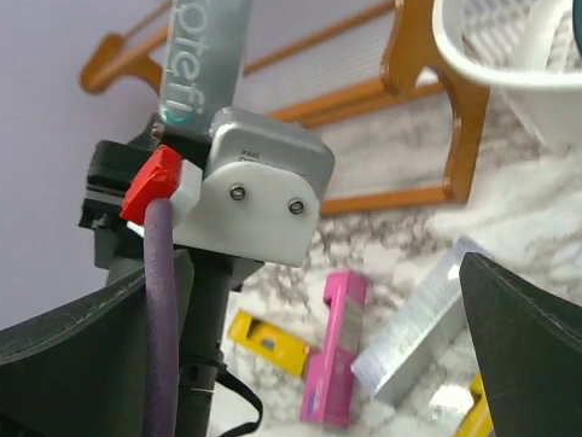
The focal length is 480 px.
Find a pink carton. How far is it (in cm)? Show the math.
Location: (329, 376)
Endpoints: (323, 423), (345, 270)
Apparent size = sqrt((345 - 323)**2 + (423 - 270)**2) = 155 px
True size ~ 15.7 cm
Distance = focal length * true size / apparent size = 480 * 15.7 / 155 = 48.6 cm
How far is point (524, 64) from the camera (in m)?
0.549
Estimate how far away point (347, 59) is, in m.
0.523
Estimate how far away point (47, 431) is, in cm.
7.7
